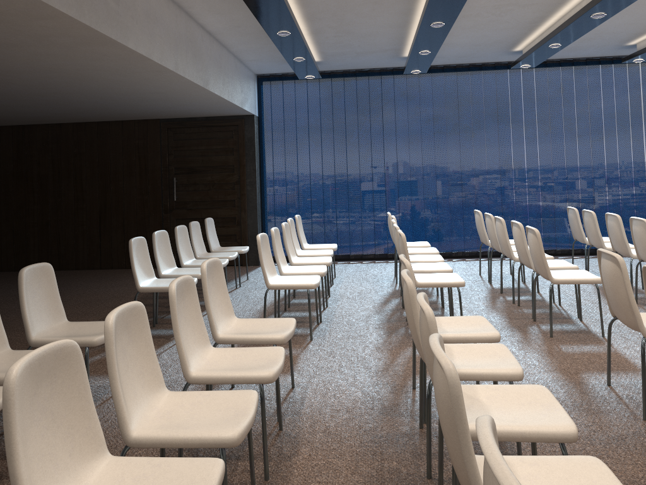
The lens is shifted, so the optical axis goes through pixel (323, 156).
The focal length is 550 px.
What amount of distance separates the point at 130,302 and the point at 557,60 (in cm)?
830

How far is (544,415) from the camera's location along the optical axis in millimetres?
2105

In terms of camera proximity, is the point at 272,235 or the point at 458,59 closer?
the point at 272,235

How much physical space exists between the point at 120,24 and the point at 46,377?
3.05 metres

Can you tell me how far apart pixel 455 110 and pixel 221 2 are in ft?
15.8

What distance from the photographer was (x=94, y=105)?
24.1 feet

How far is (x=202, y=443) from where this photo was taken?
201 cm

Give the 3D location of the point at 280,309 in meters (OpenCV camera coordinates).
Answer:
(-0.45, 1.63, 5.91)

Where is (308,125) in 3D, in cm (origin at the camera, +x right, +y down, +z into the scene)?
(-24, -53, 918)

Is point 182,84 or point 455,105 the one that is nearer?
point 182,84

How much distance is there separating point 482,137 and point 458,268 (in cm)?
222

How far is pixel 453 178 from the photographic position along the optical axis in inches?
353

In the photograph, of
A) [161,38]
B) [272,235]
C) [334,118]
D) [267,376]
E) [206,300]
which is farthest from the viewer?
[334,118]

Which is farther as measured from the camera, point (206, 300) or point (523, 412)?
point (206, 300)

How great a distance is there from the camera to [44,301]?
3652mm

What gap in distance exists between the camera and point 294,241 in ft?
22.9

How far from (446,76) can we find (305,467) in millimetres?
7244

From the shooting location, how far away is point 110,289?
7.39 meters

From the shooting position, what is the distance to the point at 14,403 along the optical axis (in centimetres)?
152

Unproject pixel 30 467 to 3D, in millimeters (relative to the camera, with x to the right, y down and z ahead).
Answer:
(-828, 877, 1566)

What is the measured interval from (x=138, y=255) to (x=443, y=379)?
4.22m

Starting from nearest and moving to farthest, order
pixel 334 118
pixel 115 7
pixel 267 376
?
pixel 267 376 → pixel 115 7 → pixel 334 118

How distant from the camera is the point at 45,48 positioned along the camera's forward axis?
4.25m
